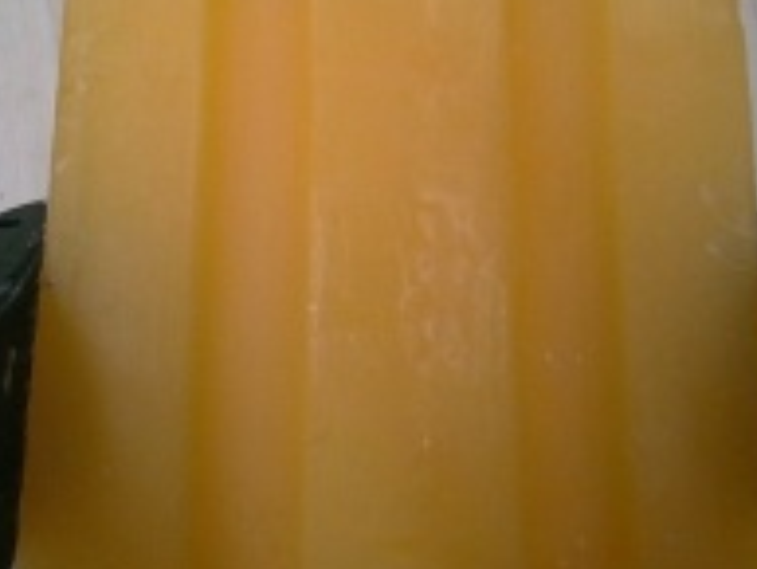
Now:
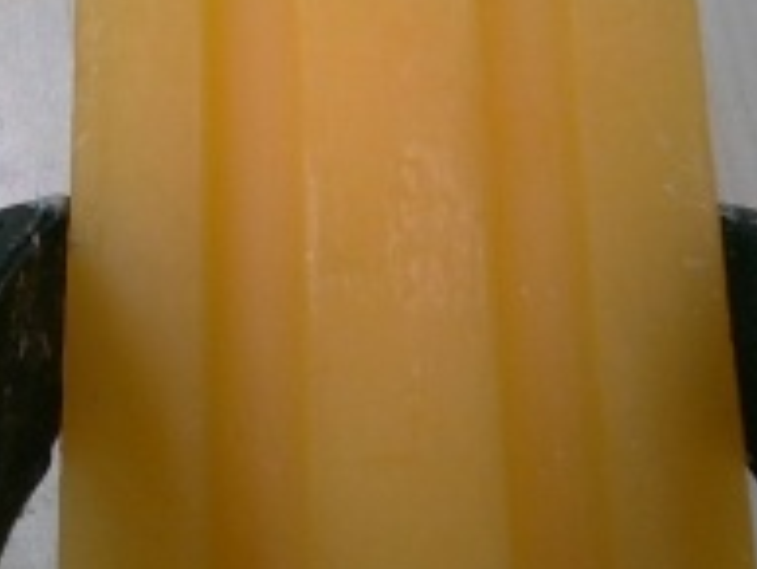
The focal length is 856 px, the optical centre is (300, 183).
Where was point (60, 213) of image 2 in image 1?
on the gripper
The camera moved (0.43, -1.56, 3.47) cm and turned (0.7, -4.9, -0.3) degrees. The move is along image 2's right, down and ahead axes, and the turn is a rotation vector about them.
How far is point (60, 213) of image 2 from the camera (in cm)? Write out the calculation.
Match in image 1: it moves with the camera, so can't triangulate
Depth by eye ≈ 9.1 cm
